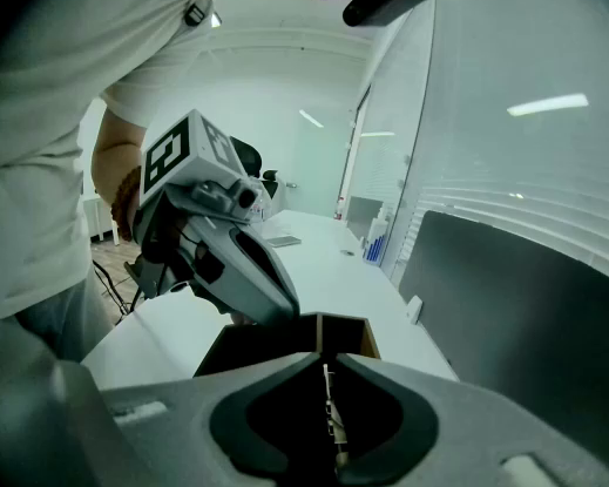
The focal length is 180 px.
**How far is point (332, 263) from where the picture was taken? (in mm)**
678 millimeters

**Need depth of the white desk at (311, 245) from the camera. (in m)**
0.826 meters

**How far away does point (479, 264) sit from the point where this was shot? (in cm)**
21.6 centimeters

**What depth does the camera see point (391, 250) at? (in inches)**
24.3 inches

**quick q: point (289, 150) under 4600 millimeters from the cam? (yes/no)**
yes

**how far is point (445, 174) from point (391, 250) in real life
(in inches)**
13.4 inches

